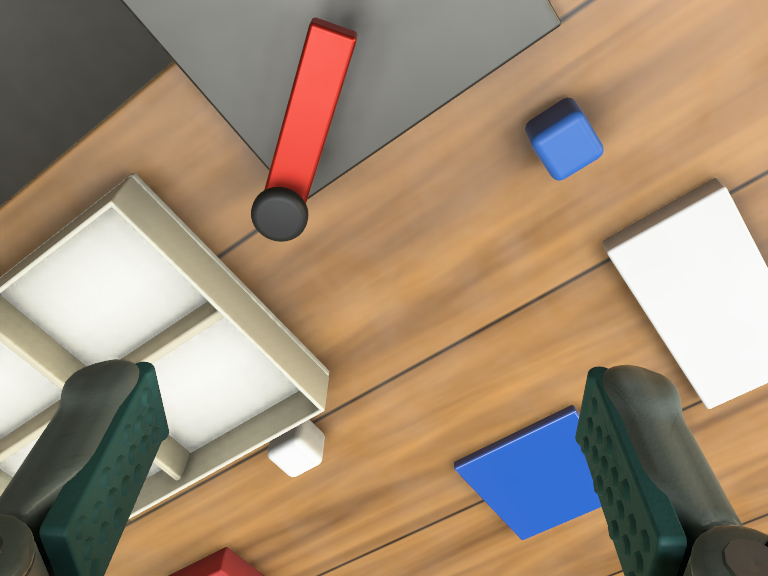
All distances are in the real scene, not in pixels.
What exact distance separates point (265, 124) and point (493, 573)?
0.42 m

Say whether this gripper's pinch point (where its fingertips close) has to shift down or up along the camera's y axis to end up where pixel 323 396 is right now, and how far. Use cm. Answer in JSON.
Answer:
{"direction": "down", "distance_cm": 5.1}

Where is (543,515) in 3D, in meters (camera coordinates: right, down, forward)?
(0.123, 0.175, 0.542)

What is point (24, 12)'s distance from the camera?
42.34 inches

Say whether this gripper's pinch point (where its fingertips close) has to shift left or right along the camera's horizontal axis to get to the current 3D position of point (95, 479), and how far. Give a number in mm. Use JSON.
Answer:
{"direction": "left", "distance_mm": 37}

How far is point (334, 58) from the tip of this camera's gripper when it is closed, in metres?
0.23

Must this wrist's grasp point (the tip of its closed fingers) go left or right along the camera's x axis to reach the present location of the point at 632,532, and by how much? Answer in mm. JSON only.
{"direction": "right", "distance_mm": 35}

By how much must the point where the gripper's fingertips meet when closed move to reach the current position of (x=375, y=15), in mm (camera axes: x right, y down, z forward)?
(-2, -152, 228)

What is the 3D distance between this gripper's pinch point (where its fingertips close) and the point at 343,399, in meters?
0.38

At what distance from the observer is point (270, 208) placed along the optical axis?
340mm

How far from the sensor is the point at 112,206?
37.0 centimetres

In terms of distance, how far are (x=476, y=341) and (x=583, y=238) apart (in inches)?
3.82

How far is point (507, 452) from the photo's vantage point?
0.51 metres

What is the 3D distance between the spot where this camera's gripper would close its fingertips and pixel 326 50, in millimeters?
234

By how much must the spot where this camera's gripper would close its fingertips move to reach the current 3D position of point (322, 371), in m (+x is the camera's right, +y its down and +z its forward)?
(-0.039, 0.037, 0.350)

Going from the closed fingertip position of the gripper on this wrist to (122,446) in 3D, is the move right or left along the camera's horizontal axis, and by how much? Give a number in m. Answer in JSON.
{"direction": "left", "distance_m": 0.036}

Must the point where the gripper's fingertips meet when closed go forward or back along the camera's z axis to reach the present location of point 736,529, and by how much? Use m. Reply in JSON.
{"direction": "back", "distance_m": 0.033}

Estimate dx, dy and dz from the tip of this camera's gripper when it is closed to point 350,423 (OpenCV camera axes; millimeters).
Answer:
(-22, 79, 386)

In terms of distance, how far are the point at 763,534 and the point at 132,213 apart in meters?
0.35

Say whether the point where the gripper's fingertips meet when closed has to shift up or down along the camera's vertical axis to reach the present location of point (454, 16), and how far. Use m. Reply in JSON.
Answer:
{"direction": "up", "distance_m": 0.152}
